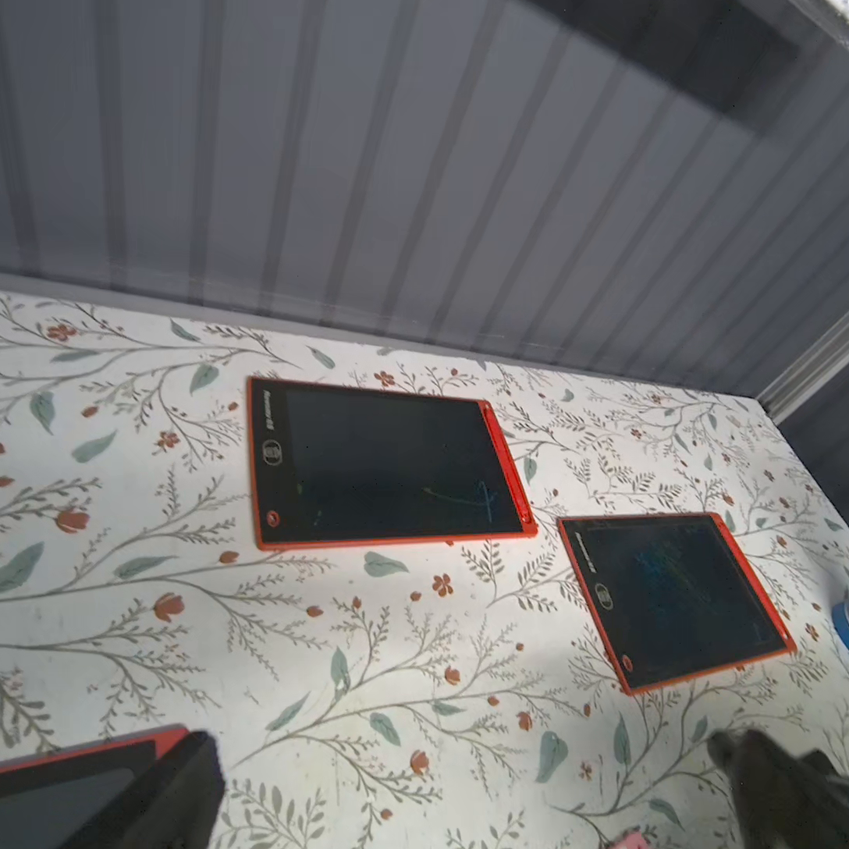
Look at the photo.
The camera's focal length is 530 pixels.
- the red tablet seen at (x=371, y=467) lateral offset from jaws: 3.1 inches to the left
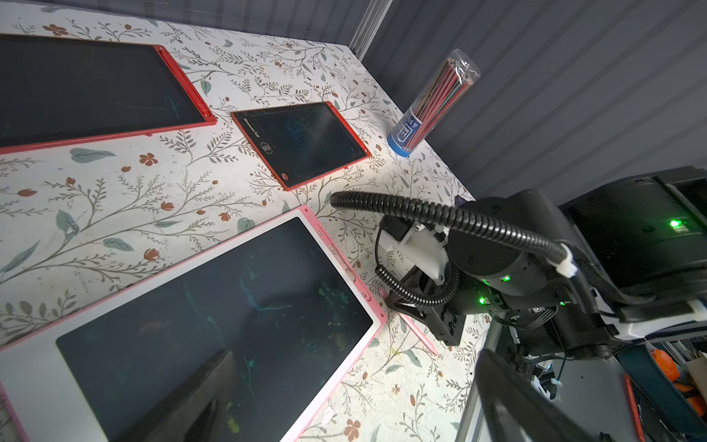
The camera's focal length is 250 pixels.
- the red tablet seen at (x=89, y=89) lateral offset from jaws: 11.7 inches to the left
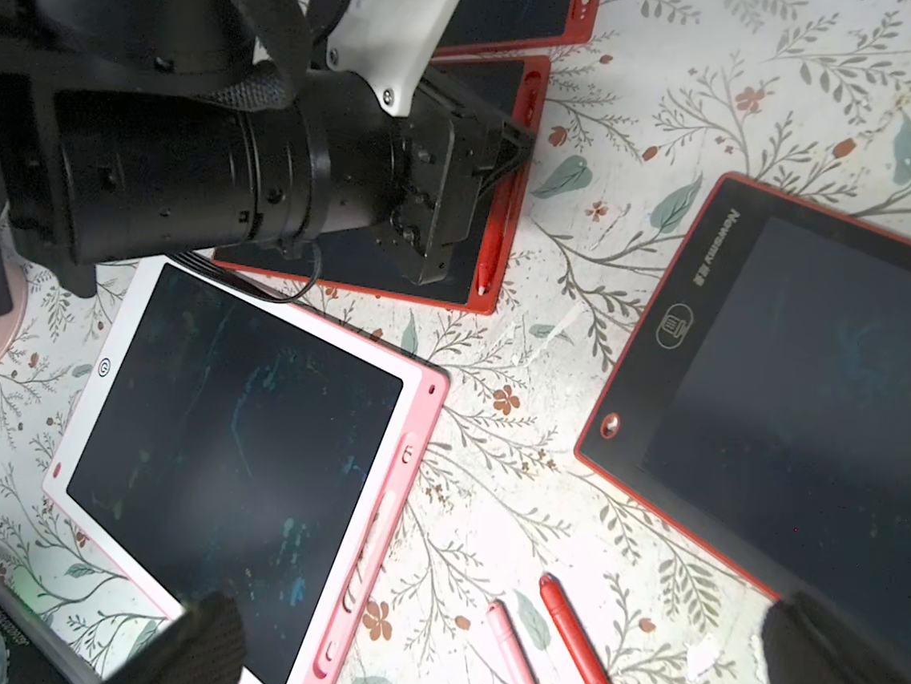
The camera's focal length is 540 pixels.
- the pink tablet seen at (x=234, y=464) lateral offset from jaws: 6.7 inches to the left
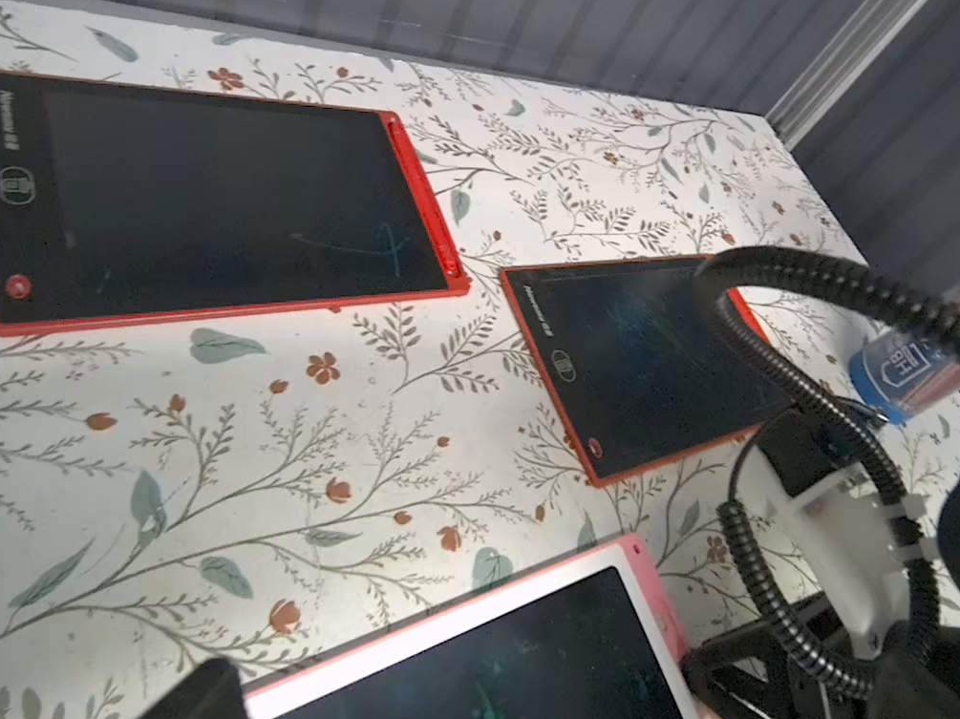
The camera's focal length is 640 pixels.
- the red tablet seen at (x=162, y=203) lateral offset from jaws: 7.7 inches to the left
